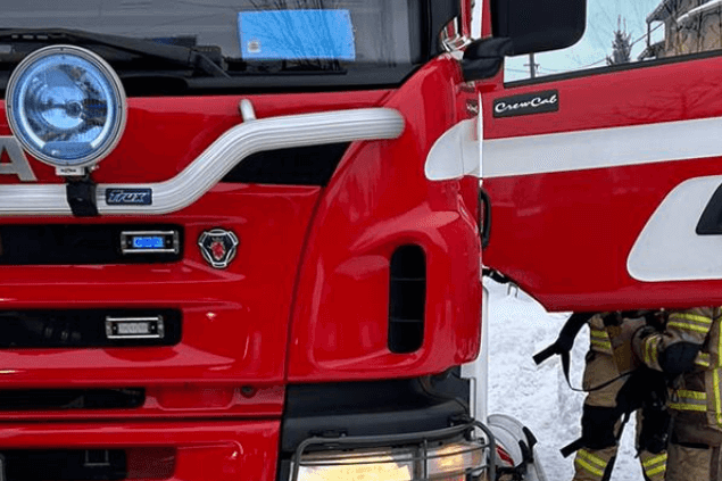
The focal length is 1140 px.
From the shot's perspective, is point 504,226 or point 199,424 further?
point 504,226

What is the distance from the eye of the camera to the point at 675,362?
4.28 m

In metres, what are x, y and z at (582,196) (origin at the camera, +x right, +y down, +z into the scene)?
(0.85, -0.17, 4.33)

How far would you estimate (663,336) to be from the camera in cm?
442

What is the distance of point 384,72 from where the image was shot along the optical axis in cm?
275

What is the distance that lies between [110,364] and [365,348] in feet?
1.88

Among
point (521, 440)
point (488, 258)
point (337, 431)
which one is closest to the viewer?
point (337, 431)

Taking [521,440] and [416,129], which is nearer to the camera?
[416,129]

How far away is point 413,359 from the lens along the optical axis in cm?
266

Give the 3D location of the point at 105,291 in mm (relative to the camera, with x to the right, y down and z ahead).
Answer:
(-571, 116, 2608)

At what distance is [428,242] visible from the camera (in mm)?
2683

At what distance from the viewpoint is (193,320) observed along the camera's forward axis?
2.62 meters

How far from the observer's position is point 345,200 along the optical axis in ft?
8.63

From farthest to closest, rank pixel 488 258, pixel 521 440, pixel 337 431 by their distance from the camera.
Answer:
1. pixel 521 440
2. pixel 488 258
3. pixel 337 431

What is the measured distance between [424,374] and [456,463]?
23 centimetres

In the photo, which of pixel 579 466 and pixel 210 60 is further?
pixel 579 466

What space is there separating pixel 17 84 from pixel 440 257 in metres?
1.01

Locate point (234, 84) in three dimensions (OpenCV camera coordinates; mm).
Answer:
(-289, -359, 2688)

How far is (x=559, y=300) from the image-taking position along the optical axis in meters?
4.27

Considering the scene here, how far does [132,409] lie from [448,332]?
75 cm

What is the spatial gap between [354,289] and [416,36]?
660 millimetres

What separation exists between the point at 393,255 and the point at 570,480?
4.76 m

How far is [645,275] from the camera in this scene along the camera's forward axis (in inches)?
164
